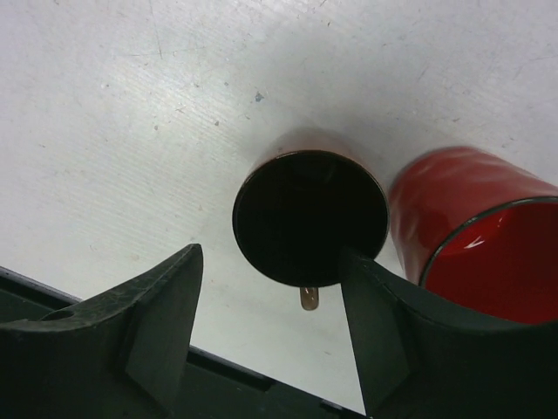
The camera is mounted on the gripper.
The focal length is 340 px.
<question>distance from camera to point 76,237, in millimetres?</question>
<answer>256</answer>
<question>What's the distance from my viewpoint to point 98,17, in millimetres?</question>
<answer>187</answer>
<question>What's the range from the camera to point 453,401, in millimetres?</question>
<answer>61</answer>
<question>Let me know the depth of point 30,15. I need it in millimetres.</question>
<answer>188</answer>
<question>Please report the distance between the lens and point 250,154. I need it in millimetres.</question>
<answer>219</answer>
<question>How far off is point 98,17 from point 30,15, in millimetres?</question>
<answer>39</answer>
